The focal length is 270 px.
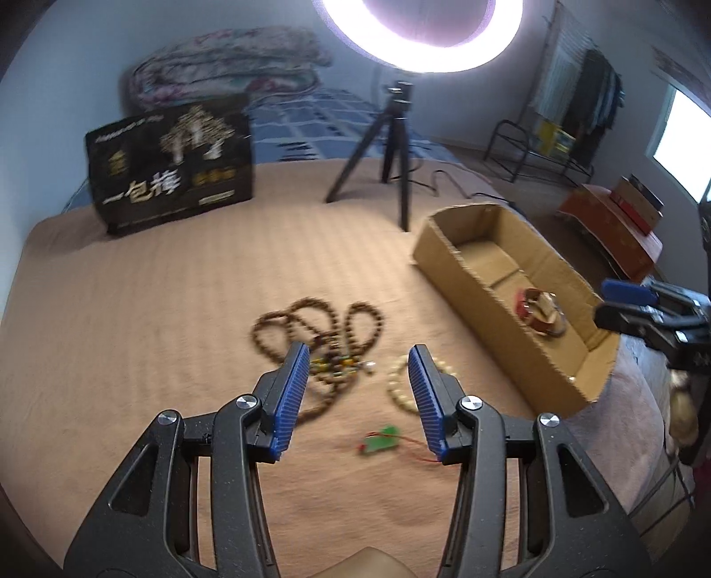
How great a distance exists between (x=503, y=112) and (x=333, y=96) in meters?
1.543

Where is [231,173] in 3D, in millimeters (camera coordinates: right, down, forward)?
(-166, -143, 318)

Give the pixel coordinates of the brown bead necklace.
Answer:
(311, 334)

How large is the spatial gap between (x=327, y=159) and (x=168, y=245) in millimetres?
332

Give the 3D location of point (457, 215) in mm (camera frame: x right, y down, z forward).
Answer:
(125, -81, 317)

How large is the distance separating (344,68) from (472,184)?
1.226m

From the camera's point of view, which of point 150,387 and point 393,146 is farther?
point 393,146

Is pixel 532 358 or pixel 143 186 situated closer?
pixel 532 358

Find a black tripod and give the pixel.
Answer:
(393, 147)

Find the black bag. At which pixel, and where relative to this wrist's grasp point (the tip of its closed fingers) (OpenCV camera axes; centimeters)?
(171,171), offset (-23.5, -17.4, 13.9)

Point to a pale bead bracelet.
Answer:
[396,381]

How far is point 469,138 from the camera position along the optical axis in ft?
5.989

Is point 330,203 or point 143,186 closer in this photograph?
point 143,186

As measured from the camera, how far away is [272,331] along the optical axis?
232 millimetres

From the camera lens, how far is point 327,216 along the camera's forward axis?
1.189 ft

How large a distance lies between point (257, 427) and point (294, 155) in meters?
0.544

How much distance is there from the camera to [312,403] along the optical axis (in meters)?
0.196

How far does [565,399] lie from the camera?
0.171 metres

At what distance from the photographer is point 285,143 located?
56.1 cm

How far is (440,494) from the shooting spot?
156mm

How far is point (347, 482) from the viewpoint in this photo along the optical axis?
0.158 meters
